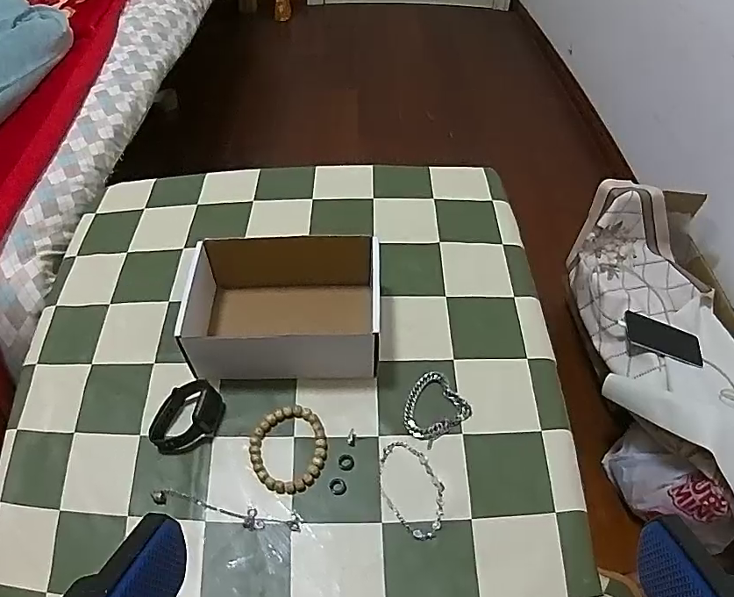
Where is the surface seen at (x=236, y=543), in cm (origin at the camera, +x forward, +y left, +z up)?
(40.5, 11.1, -19.8)

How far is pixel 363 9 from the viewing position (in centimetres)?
222.4

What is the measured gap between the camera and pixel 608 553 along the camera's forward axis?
30.91 inches

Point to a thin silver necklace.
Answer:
[246,519]

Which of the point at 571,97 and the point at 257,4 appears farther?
the point at 257,4

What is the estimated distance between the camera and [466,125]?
1582mm

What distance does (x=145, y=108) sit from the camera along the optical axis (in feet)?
3.067

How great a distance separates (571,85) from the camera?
1.705 m

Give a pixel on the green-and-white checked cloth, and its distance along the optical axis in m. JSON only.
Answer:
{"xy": [504, 557], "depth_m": 0.396}

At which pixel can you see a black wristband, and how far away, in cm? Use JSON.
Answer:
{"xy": [186, 417], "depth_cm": 47.9}

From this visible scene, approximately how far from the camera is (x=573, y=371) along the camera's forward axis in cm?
102.6

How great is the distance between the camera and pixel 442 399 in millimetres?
493

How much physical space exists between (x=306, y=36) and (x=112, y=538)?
6.765 feet

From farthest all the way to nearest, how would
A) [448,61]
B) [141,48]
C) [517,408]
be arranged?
1. [448,61]
2. [141,48]
3. [517,408]

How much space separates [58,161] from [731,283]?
123.6 centimetres

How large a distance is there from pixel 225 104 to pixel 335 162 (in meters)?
0.518

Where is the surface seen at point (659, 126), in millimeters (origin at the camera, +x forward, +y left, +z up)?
(1169, -718, 452)

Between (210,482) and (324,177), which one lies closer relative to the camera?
(210,482)

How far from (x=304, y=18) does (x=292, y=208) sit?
74.05 inches

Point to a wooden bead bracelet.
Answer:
(289, 448)

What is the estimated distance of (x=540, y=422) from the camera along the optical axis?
0.476 m
